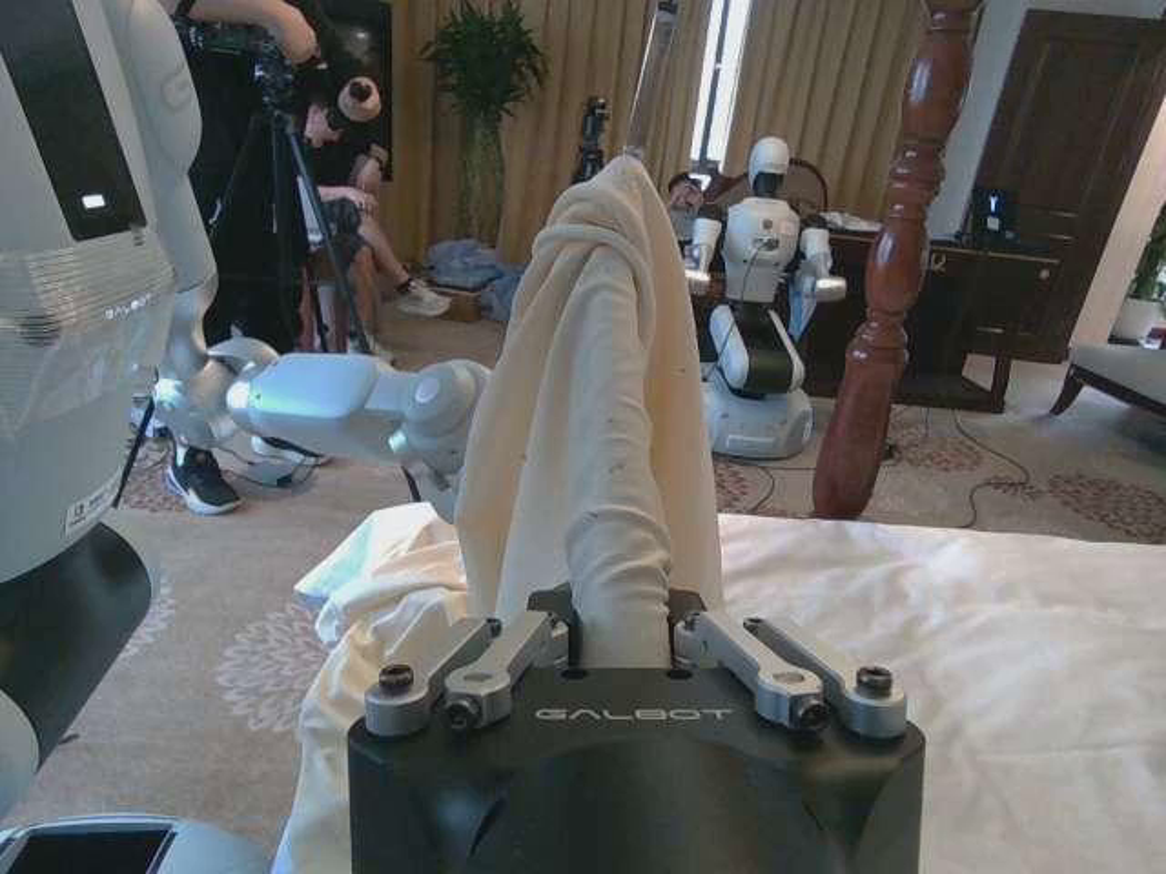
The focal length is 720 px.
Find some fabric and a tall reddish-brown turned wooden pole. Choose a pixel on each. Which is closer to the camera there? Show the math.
Fabric: pixel (1022, 641), depth ≈ 77.8 cm
Tall reddish-brown turned wooden pole: pixel (848, 463), depth ≈ 111.1 cm
Compare the depths: 77.8 < 111.1
Answer: fabric
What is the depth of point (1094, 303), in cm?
468.6
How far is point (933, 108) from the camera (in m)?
0.95
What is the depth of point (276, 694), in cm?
140.6
